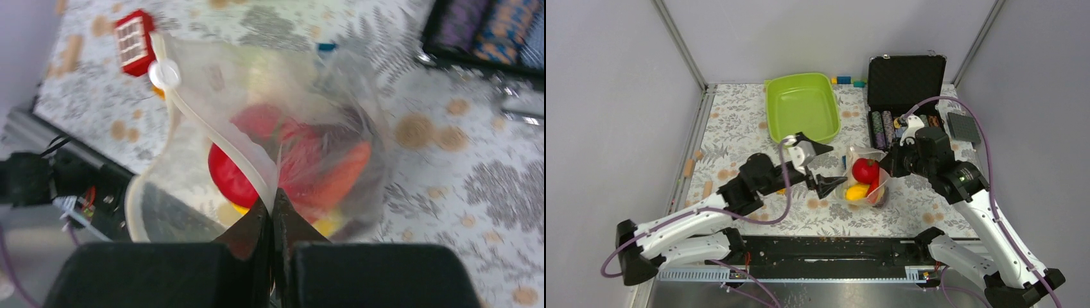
The z-distance from the camera to the surface at (424, 37) is 31.3 centimetres.
The depth of the surface at (35, 118) exceeds that of the surface at (447, 210) by 28.7 centimetres.
Relative to the surface at (387, 79), the surface at (111, 231) is further back by 16.0 centimetres.
